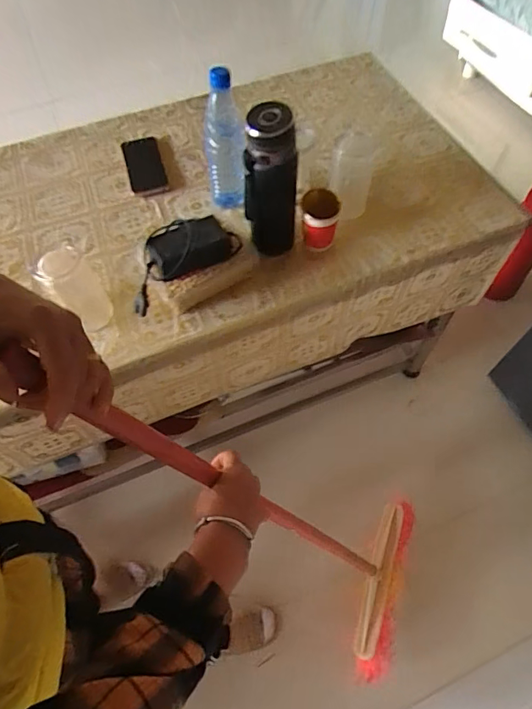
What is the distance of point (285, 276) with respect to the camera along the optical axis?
2.474 feet

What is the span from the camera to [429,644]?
1073 mm

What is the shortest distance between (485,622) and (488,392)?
0.581 metres

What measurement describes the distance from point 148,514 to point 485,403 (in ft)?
3.217

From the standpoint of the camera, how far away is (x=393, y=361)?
4.136 ft

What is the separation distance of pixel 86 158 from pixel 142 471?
78.6cm

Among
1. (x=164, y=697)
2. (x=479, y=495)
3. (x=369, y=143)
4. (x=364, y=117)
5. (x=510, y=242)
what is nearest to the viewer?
(x=164, y=697)

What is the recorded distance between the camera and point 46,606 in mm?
384

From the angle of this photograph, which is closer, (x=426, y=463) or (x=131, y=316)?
(x=131, y=316)

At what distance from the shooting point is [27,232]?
0.821 meters

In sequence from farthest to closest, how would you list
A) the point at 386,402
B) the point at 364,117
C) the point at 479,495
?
the point at 386,402, the point at 479,495, the point at 364,117

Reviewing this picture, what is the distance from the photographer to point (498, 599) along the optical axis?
3.626 feet

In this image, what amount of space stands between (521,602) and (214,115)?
1.285m

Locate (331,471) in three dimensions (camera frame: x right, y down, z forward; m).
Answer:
(0.209, 0.377, 1.416)

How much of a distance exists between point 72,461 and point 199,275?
51.0 centimetres

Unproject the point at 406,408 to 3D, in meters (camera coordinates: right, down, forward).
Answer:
(0.432, 0.164, 1.350)

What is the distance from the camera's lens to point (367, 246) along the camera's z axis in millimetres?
778

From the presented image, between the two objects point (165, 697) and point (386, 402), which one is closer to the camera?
point (165, 697)

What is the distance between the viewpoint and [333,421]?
1437mm

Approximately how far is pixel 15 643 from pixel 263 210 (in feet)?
2.417

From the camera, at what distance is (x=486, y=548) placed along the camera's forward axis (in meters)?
1.186

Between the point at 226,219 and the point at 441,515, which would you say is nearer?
the point at 226,219

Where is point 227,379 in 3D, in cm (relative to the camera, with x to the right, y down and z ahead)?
(-7.4, 4.8, 84.3)
